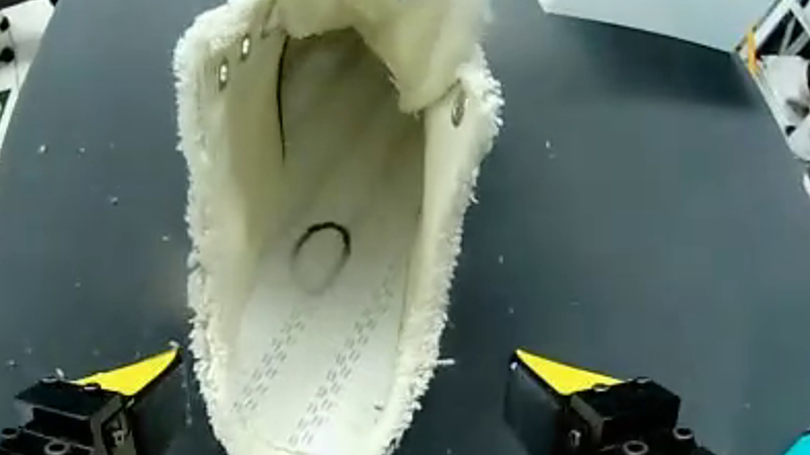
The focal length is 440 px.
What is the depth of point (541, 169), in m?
0.220
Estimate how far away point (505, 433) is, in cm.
16.2
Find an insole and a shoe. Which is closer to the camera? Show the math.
Insole: pixel (318, 328), depth ≈ 16.4 cm
Shoe: pixel (341, 91), depth ≈ 21.5 cm
Comparison: 16.4 < 21.5
Answer: insole
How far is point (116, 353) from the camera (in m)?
0.160
